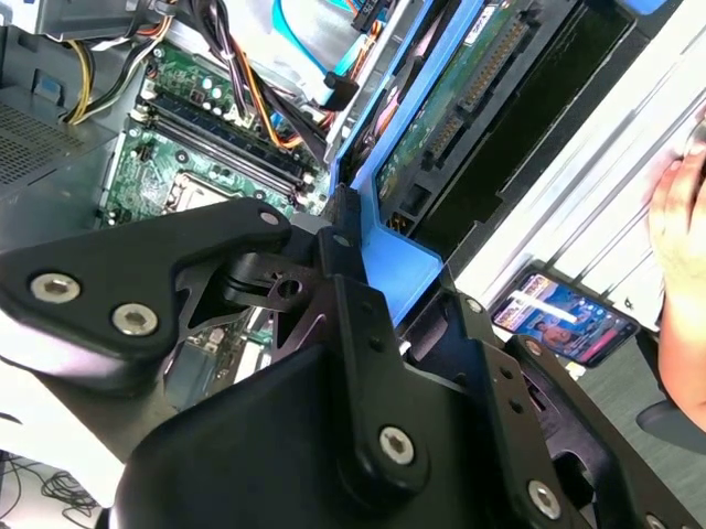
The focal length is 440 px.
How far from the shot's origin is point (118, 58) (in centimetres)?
35.1

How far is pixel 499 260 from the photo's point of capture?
453 mm

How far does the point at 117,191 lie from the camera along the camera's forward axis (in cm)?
40.4

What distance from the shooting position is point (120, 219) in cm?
41.5

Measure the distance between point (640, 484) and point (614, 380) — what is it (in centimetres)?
191.1

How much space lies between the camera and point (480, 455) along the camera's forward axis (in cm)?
7.7

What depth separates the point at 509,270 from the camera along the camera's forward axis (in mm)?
459

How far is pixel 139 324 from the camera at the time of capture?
65mm

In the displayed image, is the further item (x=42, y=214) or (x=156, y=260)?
(x=42, y=214)

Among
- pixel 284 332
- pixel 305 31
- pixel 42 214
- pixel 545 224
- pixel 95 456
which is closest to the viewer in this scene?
pixel 95 456

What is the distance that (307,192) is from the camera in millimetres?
386

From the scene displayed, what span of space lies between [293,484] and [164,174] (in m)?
0.388

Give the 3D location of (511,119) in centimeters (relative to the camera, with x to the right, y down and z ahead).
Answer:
(4.4, -3.9, 11.9)

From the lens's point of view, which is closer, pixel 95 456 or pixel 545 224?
pixel 95 456

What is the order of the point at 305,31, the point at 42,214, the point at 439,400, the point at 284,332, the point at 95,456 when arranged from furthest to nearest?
1. the point at 305,31
2. the point at 42,214
3. the point at 284,332
4. the point at 439,400
5. the point at 95,456

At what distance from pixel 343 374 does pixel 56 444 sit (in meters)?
0.044

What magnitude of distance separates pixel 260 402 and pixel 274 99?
28.1 centimetres

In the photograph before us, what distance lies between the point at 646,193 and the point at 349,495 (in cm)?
46.0

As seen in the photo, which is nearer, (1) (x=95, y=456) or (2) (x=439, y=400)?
(1) (x=95, y=456)

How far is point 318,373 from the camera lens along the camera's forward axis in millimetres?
78

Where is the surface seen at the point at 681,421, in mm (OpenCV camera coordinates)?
(541, 262, 709)

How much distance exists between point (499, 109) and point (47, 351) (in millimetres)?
115

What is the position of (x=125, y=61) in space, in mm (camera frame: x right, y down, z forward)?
(-180, -159, 343)
